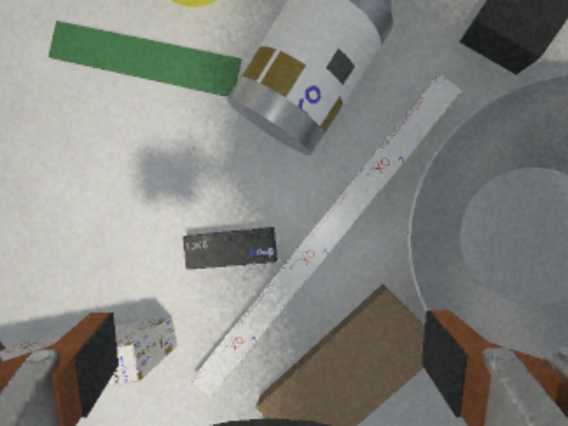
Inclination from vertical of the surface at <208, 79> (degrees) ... 90
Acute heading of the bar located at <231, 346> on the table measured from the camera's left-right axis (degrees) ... 51
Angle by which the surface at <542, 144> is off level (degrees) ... 38
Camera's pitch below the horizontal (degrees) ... 86
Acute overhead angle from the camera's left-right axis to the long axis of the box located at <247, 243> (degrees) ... 6
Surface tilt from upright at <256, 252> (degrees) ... 90
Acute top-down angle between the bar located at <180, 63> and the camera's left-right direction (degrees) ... 14
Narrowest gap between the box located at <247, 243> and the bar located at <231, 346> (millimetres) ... 6
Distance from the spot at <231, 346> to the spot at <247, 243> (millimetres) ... 72
